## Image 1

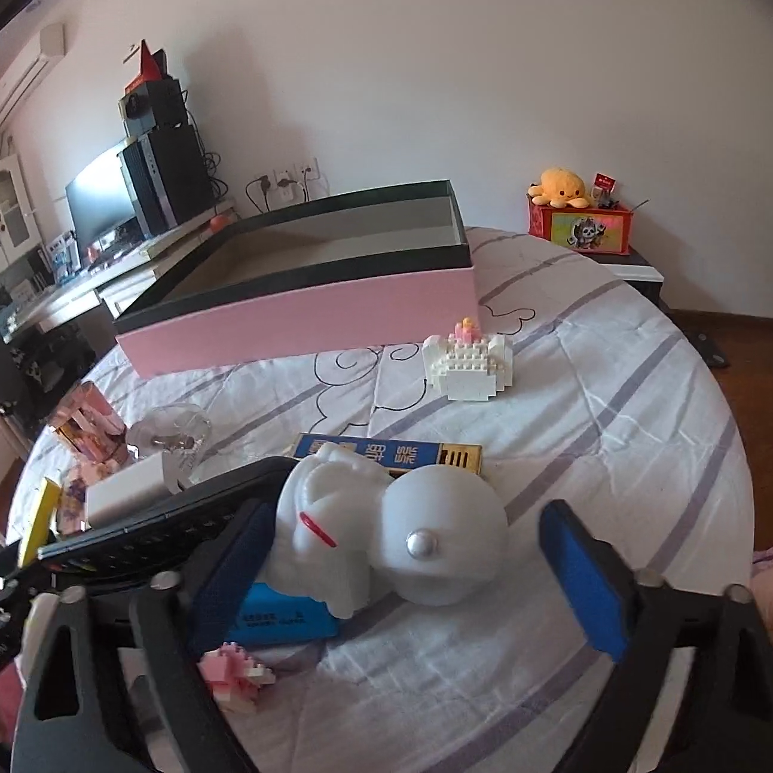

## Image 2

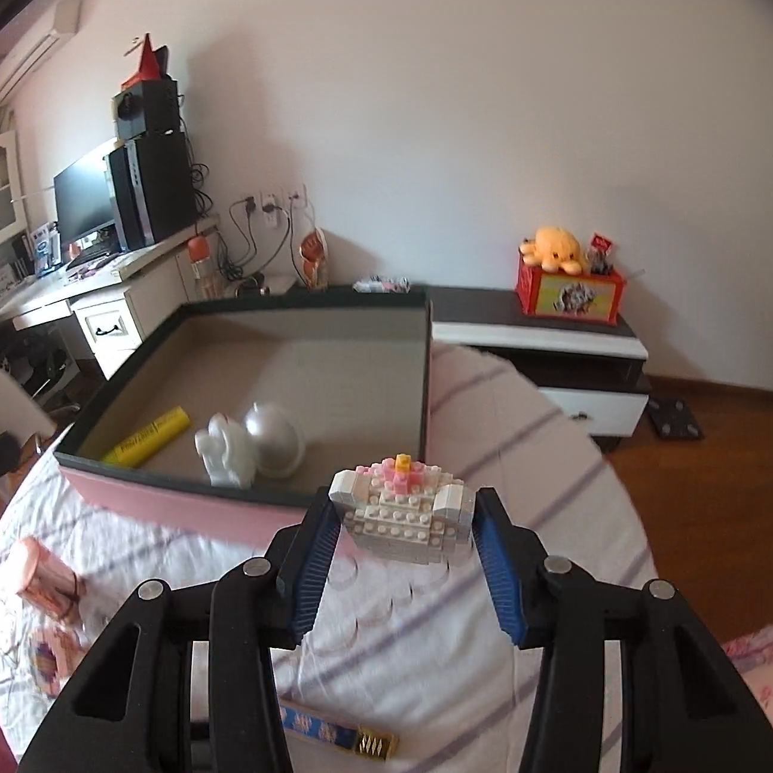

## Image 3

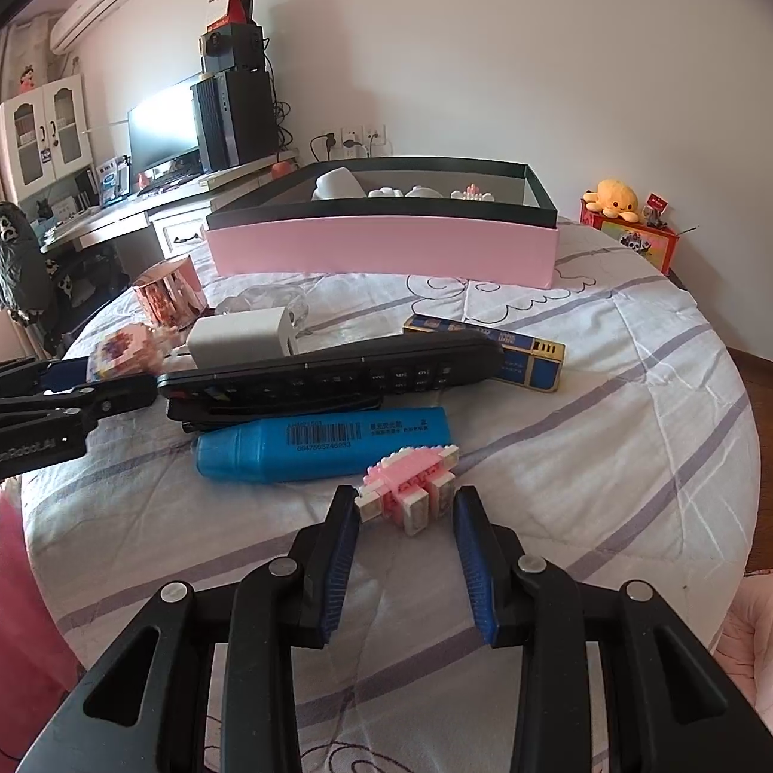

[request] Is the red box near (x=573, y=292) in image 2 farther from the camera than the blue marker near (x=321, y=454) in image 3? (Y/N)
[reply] Y
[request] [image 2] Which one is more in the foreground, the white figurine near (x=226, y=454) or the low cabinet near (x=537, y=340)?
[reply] the white figurine
